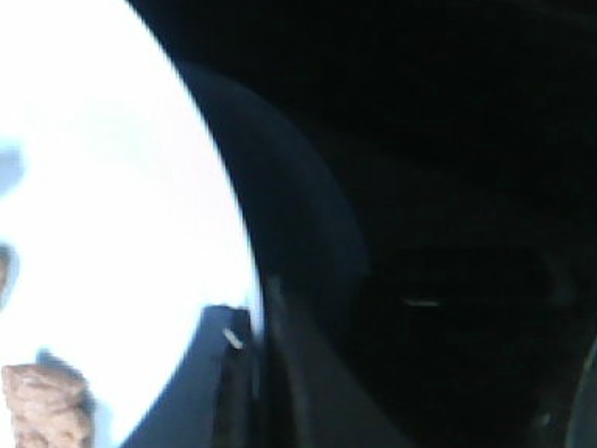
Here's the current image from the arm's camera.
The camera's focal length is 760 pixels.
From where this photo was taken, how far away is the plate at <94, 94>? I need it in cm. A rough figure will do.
Maybe 13 cm.

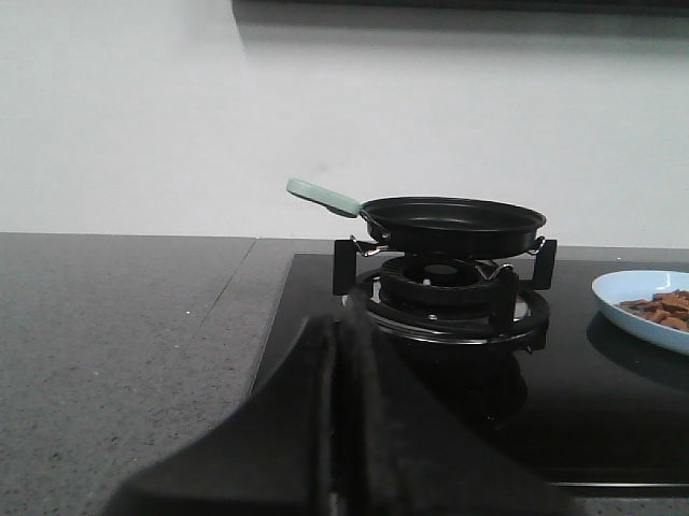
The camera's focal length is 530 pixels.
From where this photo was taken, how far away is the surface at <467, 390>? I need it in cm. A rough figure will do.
Maybe 34 cm.

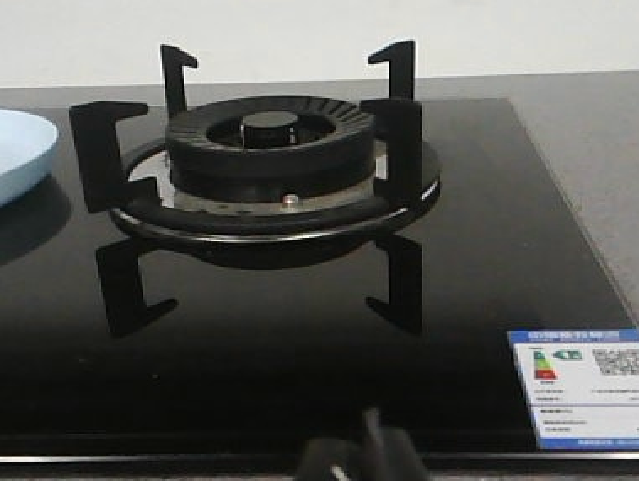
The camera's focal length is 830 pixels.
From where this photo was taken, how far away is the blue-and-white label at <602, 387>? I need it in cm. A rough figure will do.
Maybe 26 cm.

